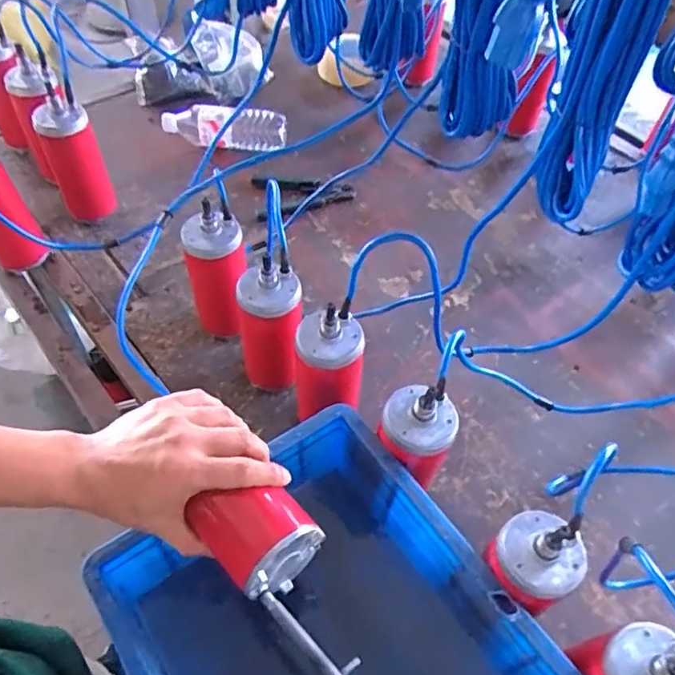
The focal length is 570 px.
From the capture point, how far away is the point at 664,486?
71.7 cm

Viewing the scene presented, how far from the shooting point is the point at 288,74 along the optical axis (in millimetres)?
1206

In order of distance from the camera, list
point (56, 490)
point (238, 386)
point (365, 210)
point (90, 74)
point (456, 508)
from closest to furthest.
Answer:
point (56, 490) < point (456, 508) < point (238, 386) < point (365, 210) < point (90, 74)

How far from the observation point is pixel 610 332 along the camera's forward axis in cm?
86.2

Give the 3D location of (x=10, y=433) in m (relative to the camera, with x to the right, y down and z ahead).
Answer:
(-0.245, 0.072, 0.413)

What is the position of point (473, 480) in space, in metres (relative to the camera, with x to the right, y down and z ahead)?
(0.168, 0.180, 0.698)

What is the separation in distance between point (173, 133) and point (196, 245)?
1.596 feet

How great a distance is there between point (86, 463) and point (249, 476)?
12.4 cm

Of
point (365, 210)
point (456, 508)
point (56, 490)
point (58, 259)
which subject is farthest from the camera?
point (365, 210)

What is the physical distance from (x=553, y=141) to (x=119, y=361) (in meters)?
0.61

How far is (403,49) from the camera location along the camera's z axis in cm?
62.5

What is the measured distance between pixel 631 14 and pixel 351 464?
460 millimetres

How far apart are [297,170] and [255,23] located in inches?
13.72

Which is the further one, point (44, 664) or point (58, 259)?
point (58, 259)

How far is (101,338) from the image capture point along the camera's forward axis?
82.1cm

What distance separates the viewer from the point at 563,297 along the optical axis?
87.9 cm

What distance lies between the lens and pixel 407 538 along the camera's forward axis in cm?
56.0

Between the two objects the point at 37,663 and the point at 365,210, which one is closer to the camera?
the point at 37,663

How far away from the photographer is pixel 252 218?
96.8 centimetres

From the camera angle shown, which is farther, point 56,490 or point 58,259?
point 58,259

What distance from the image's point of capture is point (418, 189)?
100.3cm

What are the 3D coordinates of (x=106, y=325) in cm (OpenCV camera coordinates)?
(-33.6, -1.4, 81.8)

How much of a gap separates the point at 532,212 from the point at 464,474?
533 mm
